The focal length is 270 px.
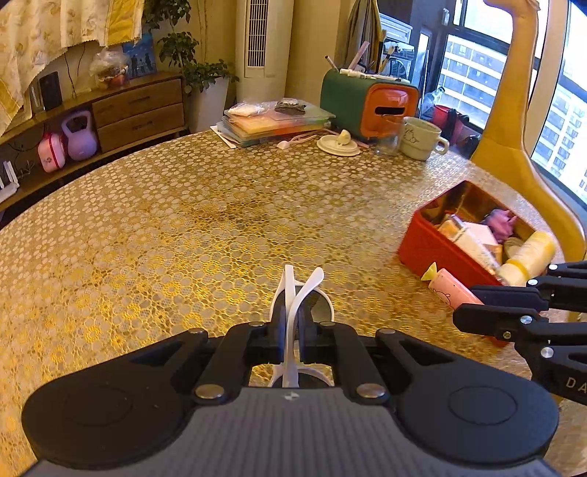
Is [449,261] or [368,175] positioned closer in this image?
[449,261]

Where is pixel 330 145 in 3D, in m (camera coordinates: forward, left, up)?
(0.513, -0.079, 0.194)

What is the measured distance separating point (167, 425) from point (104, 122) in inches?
59.79

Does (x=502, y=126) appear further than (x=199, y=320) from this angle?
Yes

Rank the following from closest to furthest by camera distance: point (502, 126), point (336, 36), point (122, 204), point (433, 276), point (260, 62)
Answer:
point (433, 276), point (122, 204), point (502, 126), point (336, 36), point (260, 62)

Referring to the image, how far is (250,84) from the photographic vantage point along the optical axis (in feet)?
4.894

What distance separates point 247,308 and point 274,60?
1.675 meters

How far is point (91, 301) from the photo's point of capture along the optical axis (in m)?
0.234

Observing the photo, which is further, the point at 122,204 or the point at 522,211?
the point at 522,211

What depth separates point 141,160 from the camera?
451 mm

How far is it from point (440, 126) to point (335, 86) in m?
2.296

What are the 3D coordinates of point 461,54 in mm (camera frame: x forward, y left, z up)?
(1891, -1758, 1947)

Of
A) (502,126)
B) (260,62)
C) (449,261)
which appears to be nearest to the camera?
(449,261)

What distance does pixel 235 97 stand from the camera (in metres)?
1.626

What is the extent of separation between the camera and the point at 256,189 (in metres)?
0.394

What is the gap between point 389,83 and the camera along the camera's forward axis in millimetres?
458

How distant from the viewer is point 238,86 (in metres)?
1.530

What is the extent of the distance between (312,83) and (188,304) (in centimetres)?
170.9

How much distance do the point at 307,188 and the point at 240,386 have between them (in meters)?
0.370

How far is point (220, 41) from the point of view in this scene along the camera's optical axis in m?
1.322

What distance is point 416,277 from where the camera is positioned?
29.2cm

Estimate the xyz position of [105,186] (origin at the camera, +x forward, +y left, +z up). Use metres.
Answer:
(0.386, 0.317, 0.099)
